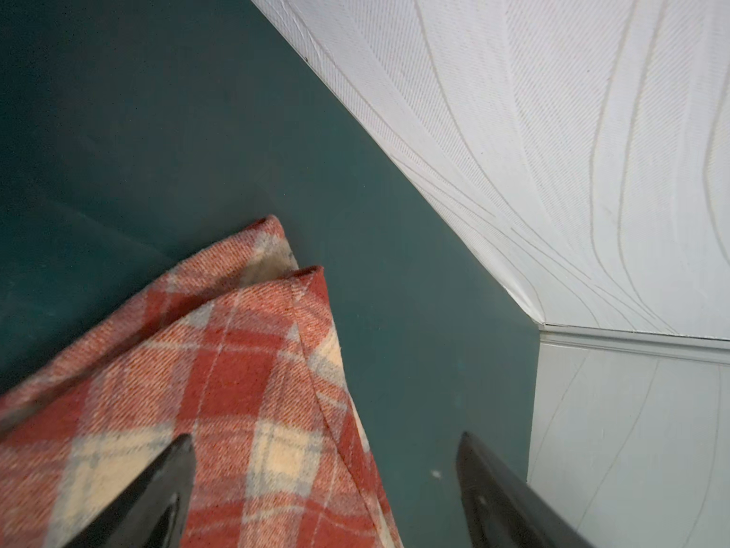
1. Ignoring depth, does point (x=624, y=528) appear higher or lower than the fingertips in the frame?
Lower.
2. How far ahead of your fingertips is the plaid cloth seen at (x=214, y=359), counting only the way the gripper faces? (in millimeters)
Around 77 millimeters.
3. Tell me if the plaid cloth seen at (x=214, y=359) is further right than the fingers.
No.
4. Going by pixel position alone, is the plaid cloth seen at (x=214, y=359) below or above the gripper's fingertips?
Above.
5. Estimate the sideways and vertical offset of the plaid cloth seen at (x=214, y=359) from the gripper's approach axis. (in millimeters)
Left 60 millimeters; down 30 millimeters.
